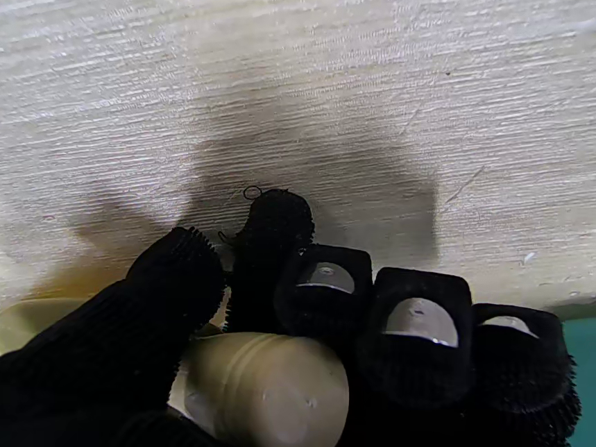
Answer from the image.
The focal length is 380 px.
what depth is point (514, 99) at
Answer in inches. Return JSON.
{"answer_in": 3.3}
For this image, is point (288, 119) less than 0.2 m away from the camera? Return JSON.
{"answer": true}
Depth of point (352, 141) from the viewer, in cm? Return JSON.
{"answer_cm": 9.2}
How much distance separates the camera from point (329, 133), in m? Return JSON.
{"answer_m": 0.091}
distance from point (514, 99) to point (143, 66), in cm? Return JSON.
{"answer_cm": 8.0}
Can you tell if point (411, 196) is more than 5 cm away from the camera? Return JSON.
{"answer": true}
